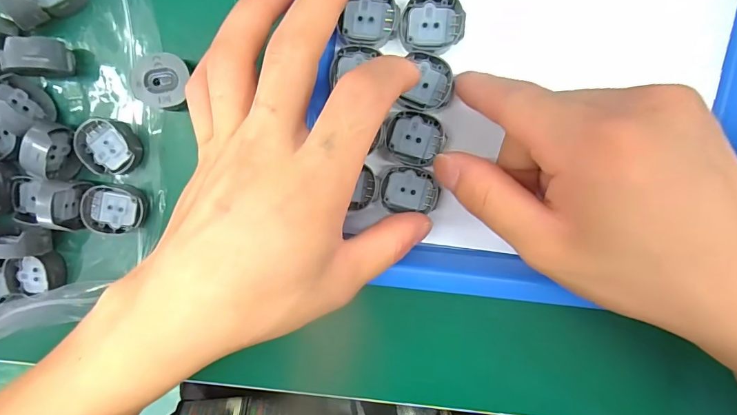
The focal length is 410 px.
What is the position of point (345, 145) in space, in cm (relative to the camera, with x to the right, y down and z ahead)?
(-0.8, -2.1, 14.0)

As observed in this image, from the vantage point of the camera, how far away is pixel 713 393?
22.0 centimetres

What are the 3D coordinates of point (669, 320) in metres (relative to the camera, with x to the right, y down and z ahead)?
(0.104, 0.039, 0.148)

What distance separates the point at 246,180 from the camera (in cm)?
14.5

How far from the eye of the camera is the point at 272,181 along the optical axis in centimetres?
14.2

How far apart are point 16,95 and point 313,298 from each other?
17.6 cm

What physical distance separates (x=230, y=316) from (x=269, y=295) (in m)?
0.016

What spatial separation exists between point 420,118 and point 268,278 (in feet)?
0.351

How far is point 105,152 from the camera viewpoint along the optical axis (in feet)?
0.657

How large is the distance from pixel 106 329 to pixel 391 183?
0.138m

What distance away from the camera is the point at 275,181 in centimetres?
14.1

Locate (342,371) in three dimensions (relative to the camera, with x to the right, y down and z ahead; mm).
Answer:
(-18, 114, 281)

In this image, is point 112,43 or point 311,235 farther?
point 112,43

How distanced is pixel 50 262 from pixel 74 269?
0.012 m

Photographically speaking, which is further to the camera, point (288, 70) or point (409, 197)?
point (409, 197)

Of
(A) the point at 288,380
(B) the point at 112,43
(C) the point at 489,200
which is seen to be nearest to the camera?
(C) the point at 489,200

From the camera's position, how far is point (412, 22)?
19.3 centimetres

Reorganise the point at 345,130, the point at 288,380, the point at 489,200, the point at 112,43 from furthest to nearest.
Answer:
1. the point at 288,380
2. the point at 112,43
3. the point at 489,200
4. the point at 345,130

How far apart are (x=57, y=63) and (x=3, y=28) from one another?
0.099 ft

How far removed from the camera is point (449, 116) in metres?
0.205

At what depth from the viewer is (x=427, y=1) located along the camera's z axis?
0.630 ft

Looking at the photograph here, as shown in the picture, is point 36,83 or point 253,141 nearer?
point 253,141

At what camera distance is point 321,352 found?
0.282 m
